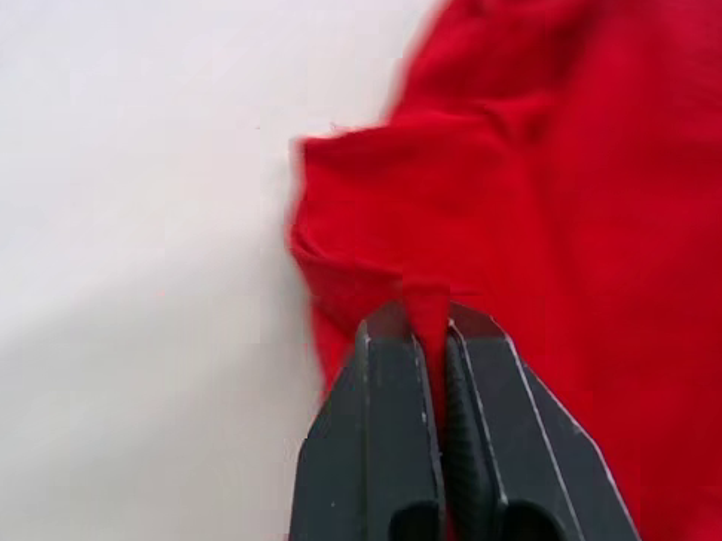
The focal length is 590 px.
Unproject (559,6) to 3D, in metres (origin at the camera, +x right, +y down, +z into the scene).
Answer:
(0.056, -0.074, 0.164)

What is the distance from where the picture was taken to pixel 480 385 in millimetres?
67

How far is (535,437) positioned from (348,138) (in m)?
0.101

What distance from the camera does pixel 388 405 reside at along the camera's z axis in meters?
0.065

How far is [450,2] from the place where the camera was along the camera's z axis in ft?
0.591

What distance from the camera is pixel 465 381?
6.9 cm

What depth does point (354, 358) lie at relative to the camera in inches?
2.87

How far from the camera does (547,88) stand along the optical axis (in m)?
0.161

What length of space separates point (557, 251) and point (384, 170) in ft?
0.149

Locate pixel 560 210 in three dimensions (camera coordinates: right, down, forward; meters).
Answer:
(0.047, -0.014, 0.139)

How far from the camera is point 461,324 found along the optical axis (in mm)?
78

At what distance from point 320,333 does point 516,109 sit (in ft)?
0.259

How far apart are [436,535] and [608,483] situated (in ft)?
0.062

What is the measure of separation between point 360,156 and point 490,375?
0.289ft

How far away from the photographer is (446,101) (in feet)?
0.519

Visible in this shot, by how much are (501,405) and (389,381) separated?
1.3 centimetres

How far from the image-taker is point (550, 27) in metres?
0.162

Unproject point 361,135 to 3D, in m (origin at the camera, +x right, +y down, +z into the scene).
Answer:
(0.000, -0.034, 0.147)
